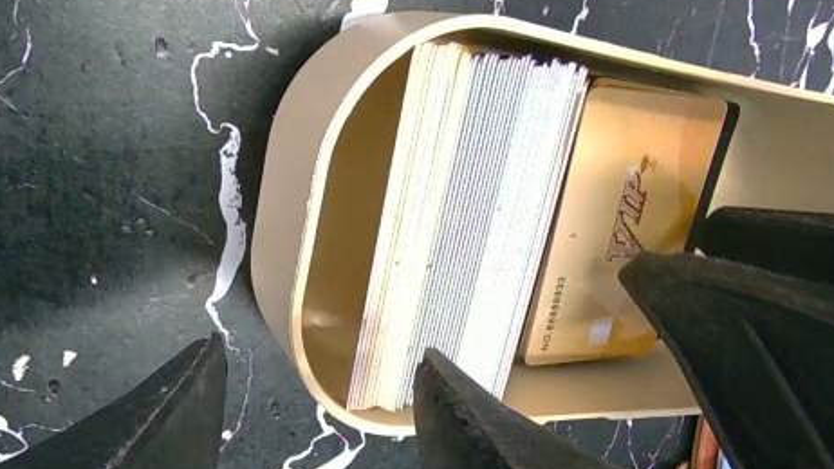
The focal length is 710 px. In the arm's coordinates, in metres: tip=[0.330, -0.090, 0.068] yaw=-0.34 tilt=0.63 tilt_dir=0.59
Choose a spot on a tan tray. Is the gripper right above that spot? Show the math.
Tan tray: at (800, 154)
Going straight down, the gripper lands at: (297, 335)
Gap right in the picture ≈ 0.180 m
Gap up in the picture ≈ 0.023 m
Picture right, in the arm's axes = (cos(yaw), sin(yaw)) = (cos(-0.34), sin(-0.34)) = (0.943, -0.333)
Picture up, in the arm's axes = (-sin(yaw), cos(yaw)) = (0.333, 0.943)
Move = gap right × picture right + gap up × picture up = 0.180 × (0.943, -0.333) + 0.023 × (0.333, 0.943) = (0.177, -0.038) m
New position = tip + move = (0.330, -0.090) + (0.177, -0.038) = (0.507, -0.128) m
Length of the move = √(0.177² + (-0.038)²) = 0.181 m
Lined up (within 0.02 m)? 0.181 ≥ 0.02, so no
